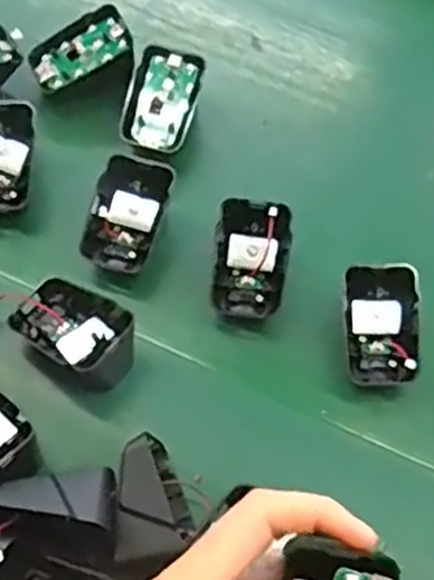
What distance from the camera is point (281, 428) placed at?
447 millimetres

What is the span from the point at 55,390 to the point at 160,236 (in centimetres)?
12.3

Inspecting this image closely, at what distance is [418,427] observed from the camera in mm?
451

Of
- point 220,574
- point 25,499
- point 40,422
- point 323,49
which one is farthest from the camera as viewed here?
point 323,49

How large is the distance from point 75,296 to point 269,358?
119 millimetres

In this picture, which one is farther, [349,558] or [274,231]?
[274,231]

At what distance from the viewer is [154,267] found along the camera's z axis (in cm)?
50.5

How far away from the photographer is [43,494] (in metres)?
0.383

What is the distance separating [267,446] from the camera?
0.443 m

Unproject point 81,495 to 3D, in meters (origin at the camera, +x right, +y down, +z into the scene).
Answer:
(-0.067, 0.101, 0.387)

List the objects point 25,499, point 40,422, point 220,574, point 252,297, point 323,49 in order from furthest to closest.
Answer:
point 323,49 > point 252,297 > point 40,422 > point 25,499 > point 220,574

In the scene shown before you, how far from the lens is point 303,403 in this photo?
457 millimetres

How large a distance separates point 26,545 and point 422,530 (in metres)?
0.208

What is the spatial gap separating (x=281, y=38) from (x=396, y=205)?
165 mm

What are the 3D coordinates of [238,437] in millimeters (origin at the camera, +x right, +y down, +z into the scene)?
(12, 84, 447)

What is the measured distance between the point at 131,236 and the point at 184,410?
0.367 ft

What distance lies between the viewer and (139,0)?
611mm

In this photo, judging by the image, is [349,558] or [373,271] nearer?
[349,558]

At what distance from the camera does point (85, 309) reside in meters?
0.459

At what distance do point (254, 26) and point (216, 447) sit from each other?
1.089 feet

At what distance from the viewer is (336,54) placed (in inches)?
23.30

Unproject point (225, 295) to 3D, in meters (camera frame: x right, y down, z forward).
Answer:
(0.005, 0.003, 0.477)

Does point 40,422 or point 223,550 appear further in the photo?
point 40,422
